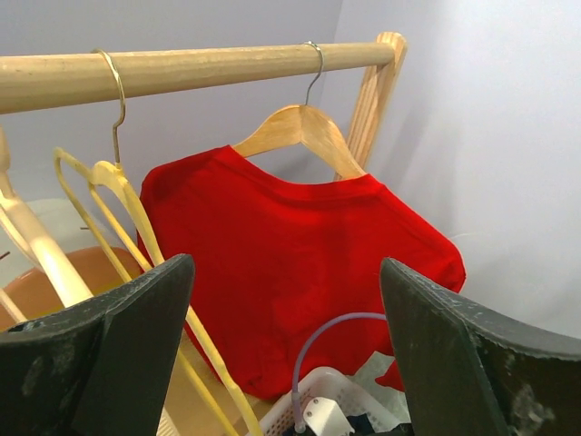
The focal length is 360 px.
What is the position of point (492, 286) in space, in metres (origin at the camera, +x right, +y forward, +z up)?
(0.461, 0.800, -0.150)

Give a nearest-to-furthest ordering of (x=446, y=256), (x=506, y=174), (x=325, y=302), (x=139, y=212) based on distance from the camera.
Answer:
(x=139, y=212) < (x=446, y=256) < (x=325, y=302) < (x=506, y=174)

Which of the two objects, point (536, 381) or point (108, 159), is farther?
point (108, 159)

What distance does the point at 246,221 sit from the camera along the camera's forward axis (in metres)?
0.484

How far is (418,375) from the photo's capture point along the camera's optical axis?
11.1cm

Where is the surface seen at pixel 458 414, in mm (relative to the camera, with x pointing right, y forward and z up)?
(42, 86, -48)

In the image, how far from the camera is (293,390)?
1.792 feet

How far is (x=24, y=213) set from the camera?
0.210 meters

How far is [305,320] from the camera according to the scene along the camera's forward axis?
1.762ft

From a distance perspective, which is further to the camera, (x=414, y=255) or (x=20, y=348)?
(x=414, y=255)

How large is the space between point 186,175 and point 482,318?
44.4 cm

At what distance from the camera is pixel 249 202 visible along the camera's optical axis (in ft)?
1.536

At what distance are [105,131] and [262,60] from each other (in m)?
0.427

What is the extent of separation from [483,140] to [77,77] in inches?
28.86

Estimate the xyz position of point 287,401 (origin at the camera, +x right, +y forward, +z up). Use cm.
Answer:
(-0.3, 54.1, -27.6)

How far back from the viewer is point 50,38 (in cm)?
49.1

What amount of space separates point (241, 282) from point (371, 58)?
1.187 ft

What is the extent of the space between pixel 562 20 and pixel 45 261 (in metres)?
0.782

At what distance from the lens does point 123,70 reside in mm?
218

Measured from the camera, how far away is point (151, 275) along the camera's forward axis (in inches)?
4.48

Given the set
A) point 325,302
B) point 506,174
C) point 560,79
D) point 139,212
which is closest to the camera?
point 139,212

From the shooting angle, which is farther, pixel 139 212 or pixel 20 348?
pixel 139 212

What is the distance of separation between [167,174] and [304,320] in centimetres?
29.1
